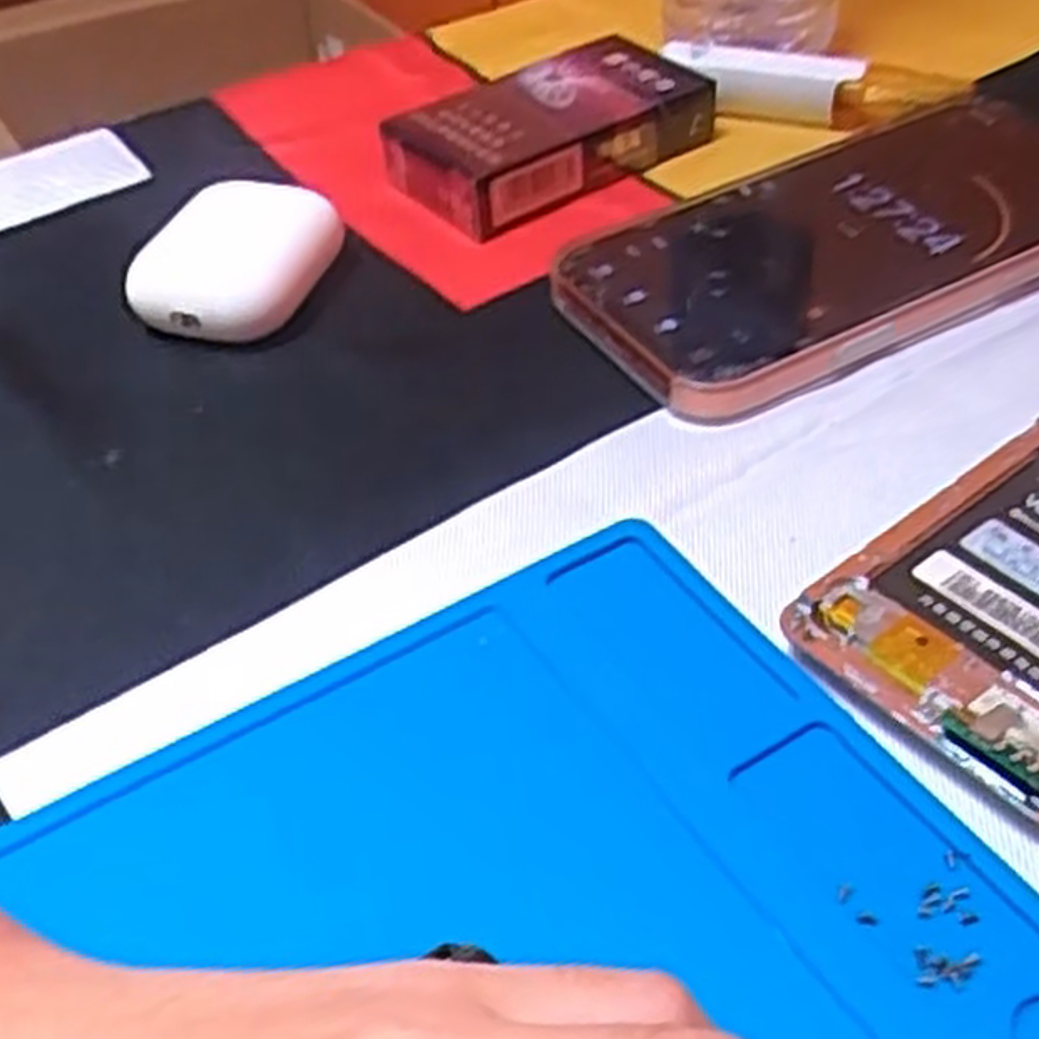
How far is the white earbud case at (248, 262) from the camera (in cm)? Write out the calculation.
Edges: (129, 263), (334, 262)
Actual size ≈ 5.8 cm
Size in pixels = √((334 - 129)² + (263 - 262)²) = 205 px
Focal length ≈ 1270 px
Distance from the camera = focal length × actual size / size in pixels = 1270 × 5.8 / 205 = 35.9 cm
